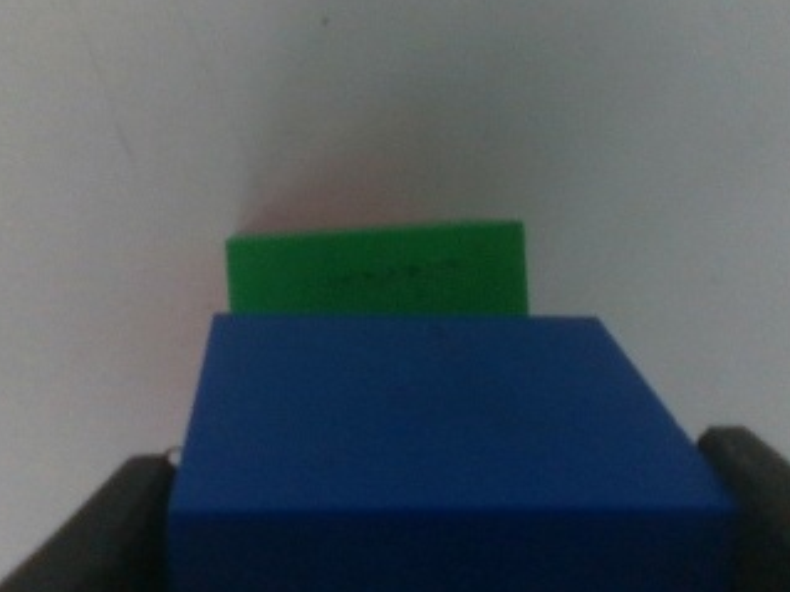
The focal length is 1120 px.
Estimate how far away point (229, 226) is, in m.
0.274
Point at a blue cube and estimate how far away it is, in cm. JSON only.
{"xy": [451, 511], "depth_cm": 11.3}
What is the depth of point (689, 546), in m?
0.112
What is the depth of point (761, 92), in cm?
29.0
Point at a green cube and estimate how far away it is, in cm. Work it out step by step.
Pixel: (442, 266)
Edge pixels: (229, 267), (523, 267)
Span in the image = 523 − 229 = 294 px
Physical span ≈ 5.2 cm
Depth = focal length × physical span / span in the image = 1120 × 5.2 / 294 = 19.8 cm
